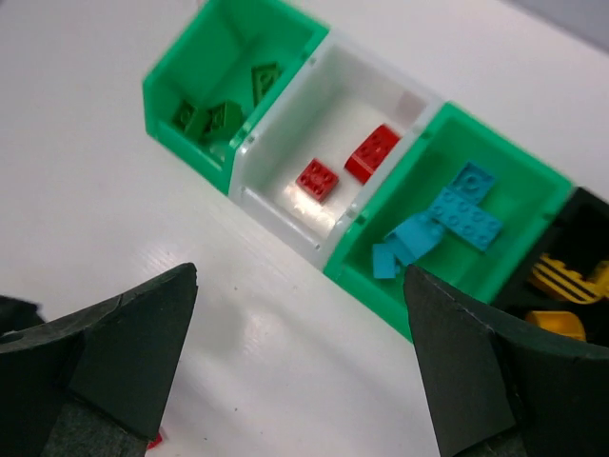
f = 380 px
Q: Determine the axial distance between the fingertips and the green bin located at x=366, y=278. Tell me briefly.
A: 10.0 centimeters more.
Q: How much further along its pointing direction must the tool tip go to reach the level of the black bin located at x=580, y=214? Tell me briefly.
A: That'd be 11.9 centimeters.
Q: Exercise: find the lateral displacement from the fingertips to the green bin located at x=366, y=278. Tell me briefly.
A: Close to 5.4 centimeters right.
Q: Side offset from my fingertips to the black bin located at x=580, y=214? Tell me briefly.
A: Estimate: 22.1 centimeters right.
